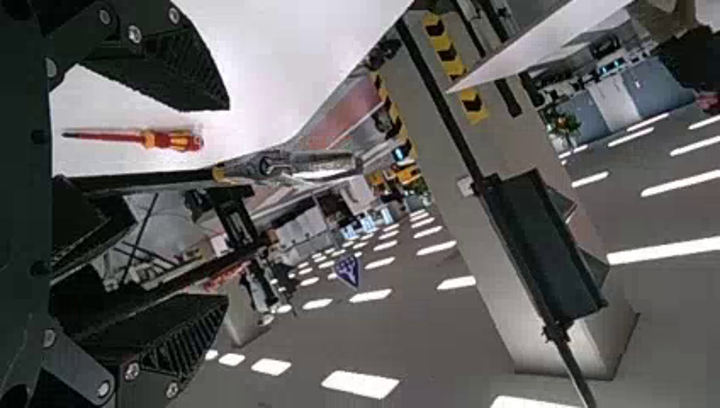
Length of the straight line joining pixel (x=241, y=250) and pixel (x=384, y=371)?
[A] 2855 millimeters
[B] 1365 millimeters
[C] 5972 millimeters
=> [A] 2855 millimeters
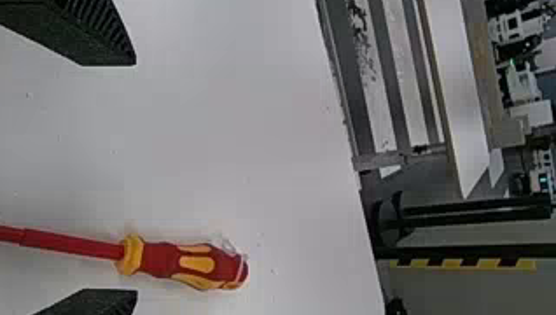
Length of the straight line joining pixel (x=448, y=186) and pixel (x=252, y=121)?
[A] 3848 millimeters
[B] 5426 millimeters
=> [A] 3848 millimeters
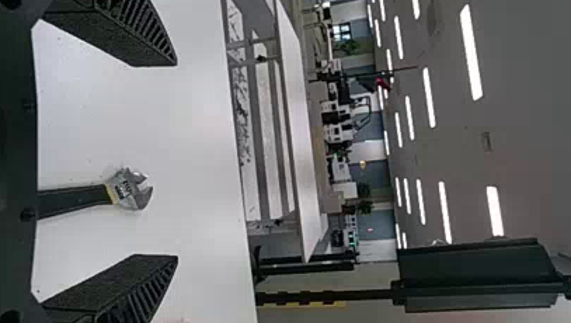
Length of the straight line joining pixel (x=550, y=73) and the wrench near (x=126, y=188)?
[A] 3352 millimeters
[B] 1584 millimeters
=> [A] 3352 millimeters
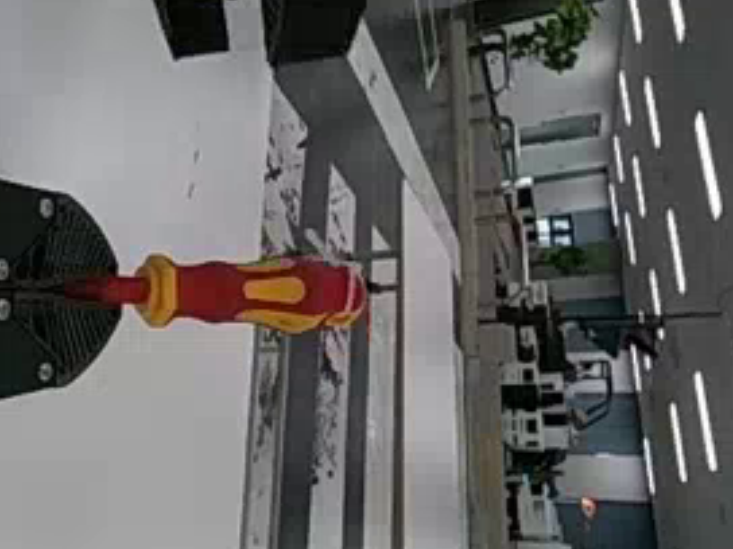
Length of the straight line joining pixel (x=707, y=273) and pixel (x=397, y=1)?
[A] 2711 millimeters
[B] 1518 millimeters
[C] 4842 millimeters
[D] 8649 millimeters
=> [C] 4842 millimeters
